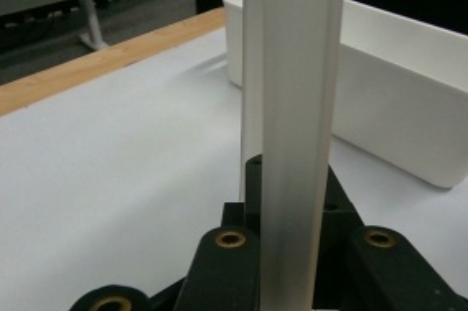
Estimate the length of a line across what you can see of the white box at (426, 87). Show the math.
Real span ≈ 13.5 cm
Endpoints: (402, 167), (445, 29)
Apparent span = √((445 − 402)² + (167 − 29)²) = 145 px
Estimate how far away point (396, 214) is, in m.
0.289
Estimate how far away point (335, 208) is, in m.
0.085
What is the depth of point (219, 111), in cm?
37.8
